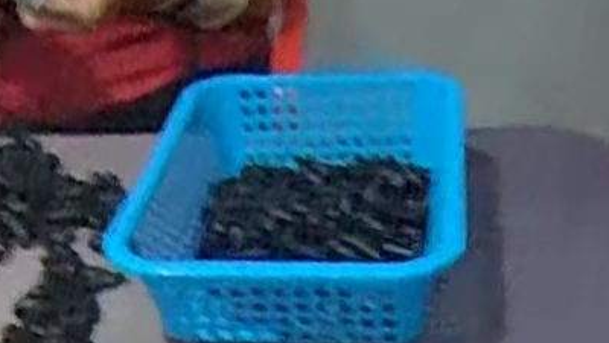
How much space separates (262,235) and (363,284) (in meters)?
0.15

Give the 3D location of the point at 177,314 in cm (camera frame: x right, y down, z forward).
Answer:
(-8.1, 9.1, 69.8)

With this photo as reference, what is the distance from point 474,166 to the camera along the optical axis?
35.72 inches

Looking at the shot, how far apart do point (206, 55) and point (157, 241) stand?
1.318ft

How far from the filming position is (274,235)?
0.77 meters

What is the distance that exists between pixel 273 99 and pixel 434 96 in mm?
143

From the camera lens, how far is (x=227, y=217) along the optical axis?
2.632 ft

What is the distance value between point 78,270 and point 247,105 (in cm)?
20.9

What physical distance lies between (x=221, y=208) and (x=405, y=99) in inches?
6.55

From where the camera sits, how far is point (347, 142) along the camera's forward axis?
89.0 centimetres

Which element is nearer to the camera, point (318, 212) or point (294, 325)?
point (294, 325)

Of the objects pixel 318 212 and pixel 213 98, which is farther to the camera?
pixel 213 98

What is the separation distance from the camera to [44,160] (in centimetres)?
91.8

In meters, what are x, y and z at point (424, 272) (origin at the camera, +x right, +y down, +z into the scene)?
(0.069, 0.058, 0.637)

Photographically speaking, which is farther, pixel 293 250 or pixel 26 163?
pixel 26 163

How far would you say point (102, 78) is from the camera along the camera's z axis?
1.19 metres

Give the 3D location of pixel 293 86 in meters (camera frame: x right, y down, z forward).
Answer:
(-0.009, -0.070, 0.908)

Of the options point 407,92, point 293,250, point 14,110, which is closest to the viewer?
point 293,250

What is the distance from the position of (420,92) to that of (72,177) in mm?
298

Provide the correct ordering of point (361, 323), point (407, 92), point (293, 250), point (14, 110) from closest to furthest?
point (361, 323)
point (293, 250)
point (407, 92)
point (14, 110)

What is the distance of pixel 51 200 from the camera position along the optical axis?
0.88 meters

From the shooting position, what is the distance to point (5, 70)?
4.120 feet

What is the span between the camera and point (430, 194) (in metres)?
0.80
